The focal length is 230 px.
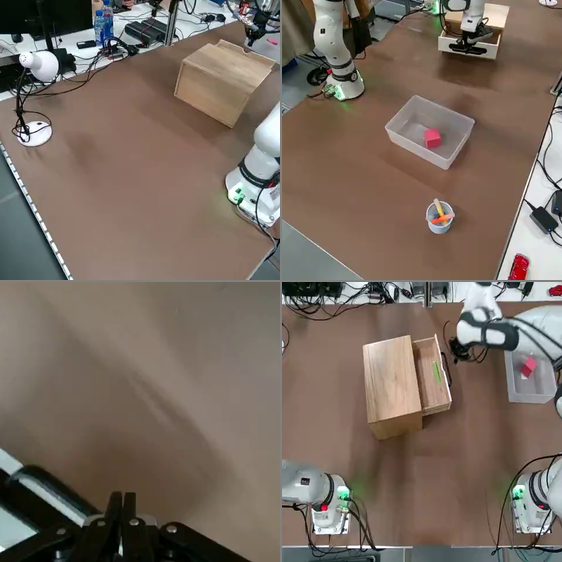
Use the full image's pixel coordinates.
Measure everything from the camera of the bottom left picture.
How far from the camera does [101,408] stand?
310mm

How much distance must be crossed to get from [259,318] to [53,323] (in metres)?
0.251

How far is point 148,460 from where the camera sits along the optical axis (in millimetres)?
326

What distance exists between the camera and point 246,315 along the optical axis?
0.875ft

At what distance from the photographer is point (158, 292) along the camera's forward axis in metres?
0.267

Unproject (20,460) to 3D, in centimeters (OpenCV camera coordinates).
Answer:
(-18.3, 5.8, 34.0)

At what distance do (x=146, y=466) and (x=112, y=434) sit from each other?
0.221 feet

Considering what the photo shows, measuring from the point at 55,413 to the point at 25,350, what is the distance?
3.59 inches

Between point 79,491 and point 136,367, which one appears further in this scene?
point 79,491

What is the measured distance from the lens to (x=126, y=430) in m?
0.316

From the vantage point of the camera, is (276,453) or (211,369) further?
(276,453)

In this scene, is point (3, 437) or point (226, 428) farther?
point (3, 437)

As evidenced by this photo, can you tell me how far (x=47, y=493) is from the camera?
0.569ft

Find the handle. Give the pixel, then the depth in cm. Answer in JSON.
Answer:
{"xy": [54, 484], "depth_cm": 17.3}

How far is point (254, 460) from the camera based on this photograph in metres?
0.314

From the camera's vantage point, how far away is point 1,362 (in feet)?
0.993

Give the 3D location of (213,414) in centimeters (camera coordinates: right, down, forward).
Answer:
(9.7, -1.0, 30.1)

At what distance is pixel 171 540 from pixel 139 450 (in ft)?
0.738
